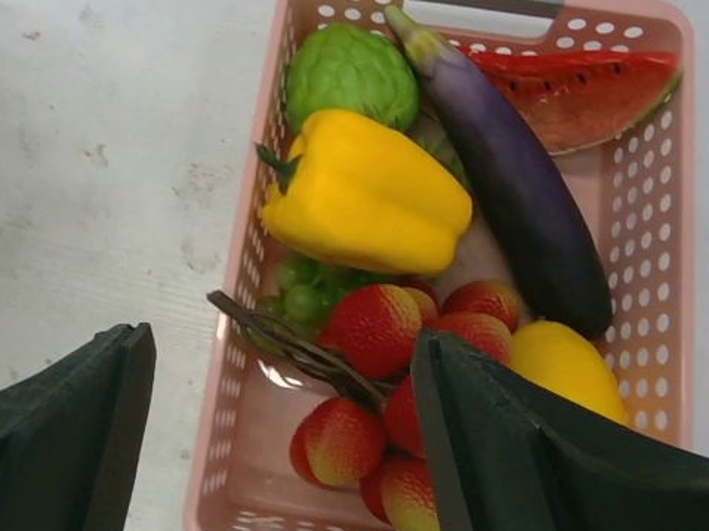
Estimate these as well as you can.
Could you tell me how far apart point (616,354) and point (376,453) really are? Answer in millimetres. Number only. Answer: 141
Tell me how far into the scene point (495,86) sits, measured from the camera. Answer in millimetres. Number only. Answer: 339
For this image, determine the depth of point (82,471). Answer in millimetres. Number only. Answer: 98
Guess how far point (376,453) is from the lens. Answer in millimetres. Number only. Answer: 289
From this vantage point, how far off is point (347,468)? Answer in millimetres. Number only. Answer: 283
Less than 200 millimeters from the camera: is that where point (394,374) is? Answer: No.
